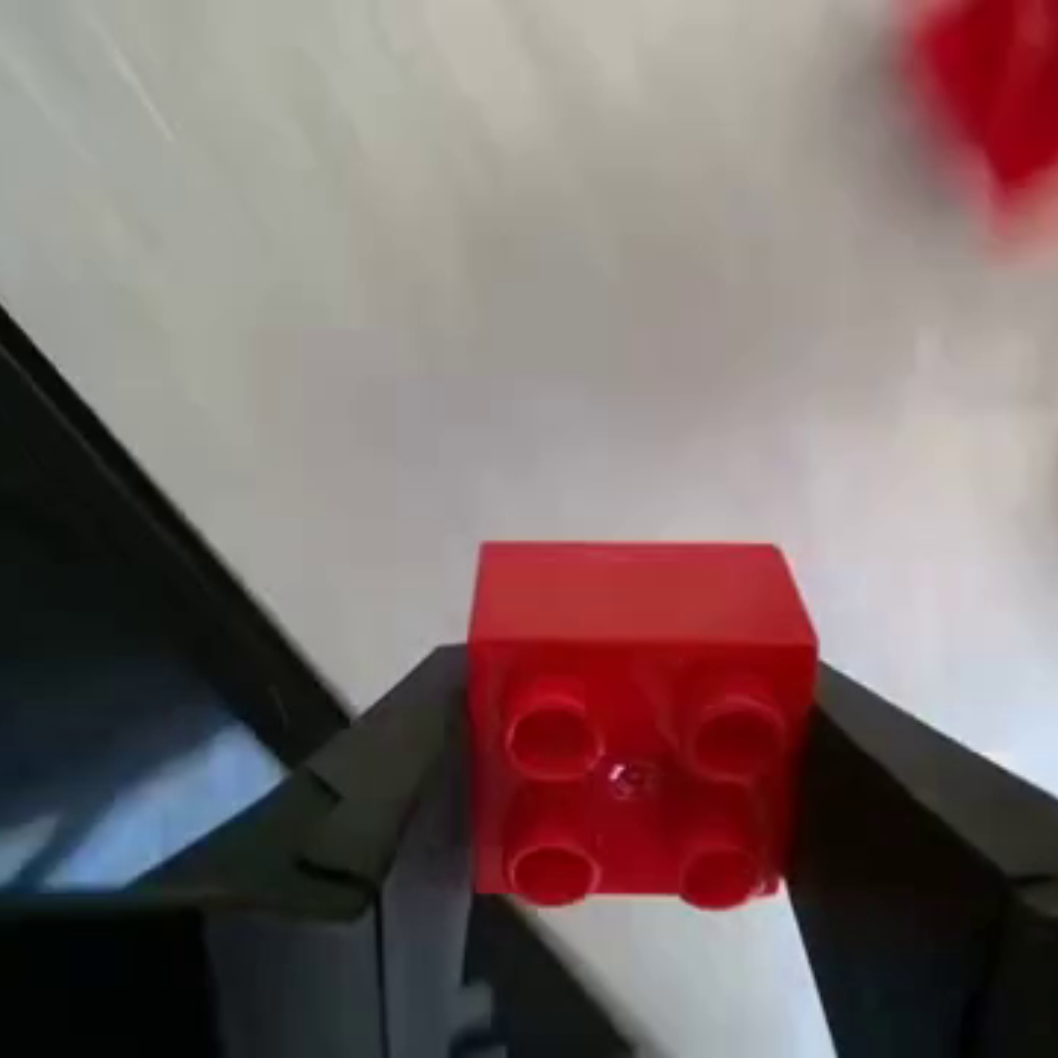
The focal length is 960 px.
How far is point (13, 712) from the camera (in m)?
0.221
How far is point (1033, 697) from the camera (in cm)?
17.0
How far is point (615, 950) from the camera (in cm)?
21.7
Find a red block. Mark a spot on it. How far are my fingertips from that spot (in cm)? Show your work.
Where the fingertips would meet: at (623, 688), depth ≈ 10.9 cm
Red block: at (639, 645), depth ≈ 8.4 cm
Forward = object depth − fingertip depth = 8.4 − 10.9 = -2.5 cm
Right of the fingertips ≈ -0.1 cm
Down from the fingertips ≈ -0.8 cm
Total distance = √(forward² + right² + down²) = √((-2.5)² + (-0.1)² + (-0.8)²) = 2.6 cm
